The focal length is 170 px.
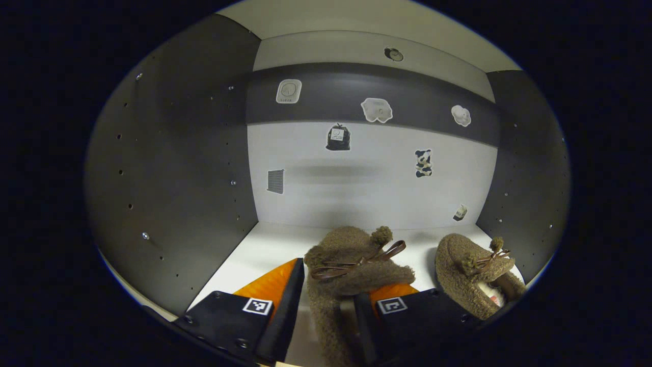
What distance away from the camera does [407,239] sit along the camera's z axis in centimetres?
25.0

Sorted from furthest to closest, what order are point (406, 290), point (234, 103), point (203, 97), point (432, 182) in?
point (432, 182) > point (234, 103) > point (203, 97) > point (406, 290)

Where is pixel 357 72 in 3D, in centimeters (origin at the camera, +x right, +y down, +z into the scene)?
(5.0, -19.9, 19.2)

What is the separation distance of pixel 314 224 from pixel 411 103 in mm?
297

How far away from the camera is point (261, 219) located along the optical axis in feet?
0.97

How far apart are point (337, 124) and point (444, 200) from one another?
0.26 m

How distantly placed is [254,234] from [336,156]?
0.20 m

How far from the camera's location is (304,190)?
0.27 meters

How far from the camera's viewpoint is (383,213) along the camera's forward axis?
0.920ft

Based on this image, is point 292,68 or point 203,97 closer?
point 203,97

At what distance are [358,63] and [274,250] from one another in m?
0.35

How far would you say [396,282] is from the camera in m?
0.09

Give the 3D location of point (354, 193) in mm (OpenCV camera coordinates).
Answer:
(49, 14, 270)

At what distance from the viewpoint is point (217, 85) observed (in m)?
0.14

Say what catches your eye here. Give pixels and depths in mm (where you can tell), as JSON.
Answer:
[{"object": "white shelf", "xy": [265, 249], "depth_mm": 221}, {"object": "shoe cabinet", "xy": [173, 167]}]

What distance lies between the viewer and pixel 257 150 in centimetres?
25.0

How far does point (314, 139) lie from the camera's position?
240mm

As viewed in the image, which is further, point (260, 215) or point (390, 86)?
point (260, 215)
